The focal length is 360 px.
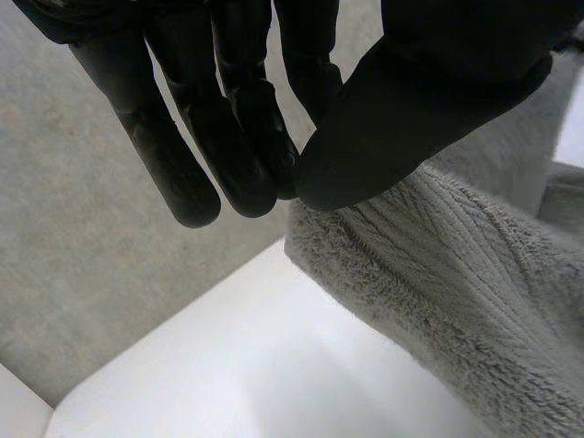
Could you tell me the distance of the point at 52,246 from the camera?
61.7cm

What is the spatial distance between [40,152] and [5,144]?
4.8 cm

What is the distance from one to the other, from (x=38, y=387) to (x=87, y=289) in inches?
7.71

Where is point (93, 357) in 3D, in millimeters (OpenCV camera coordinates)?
(-373, 261, 673)

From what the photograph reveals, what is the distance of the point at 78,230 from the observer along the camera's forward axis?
2.061 feet

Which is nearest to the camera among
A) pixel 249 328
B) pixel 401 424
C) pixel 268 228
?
pixel 401 424

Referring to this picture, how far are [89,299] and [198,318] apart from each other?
0.665 feet

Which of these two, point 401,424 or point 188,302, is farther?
point 188,302

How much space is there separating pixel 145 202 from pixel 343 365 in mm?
464

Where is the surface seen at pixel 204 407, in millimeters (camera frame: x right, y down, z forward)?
(-109, 233, 443)

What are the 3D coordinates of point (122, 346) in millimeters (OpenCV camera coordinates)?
(-324, 245, 688)

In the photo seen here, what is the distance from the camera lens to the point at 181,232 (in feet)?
2.280

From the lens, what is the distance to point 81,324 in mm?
655

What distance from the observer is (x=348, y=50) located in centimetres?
75.7

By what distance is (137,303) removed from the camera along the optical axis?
687mm

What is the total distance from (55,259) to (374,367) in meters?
0.562

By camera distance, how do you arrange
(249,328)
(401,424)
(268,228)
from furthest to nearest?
1. (268,228)
2. (249,328)
3. (401,424)

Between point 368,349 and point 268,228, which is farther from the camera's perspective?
point 268,228

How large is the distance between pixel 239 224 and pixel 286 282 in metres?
0.191

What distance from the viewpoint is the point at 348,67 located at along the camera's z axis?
767 mm

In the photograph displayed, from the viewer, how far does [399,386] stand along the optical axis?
13.20 inches

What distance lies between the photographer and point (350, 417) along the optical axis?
33.3 cm

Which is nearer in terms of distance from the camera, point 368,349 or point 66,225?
point 368,349
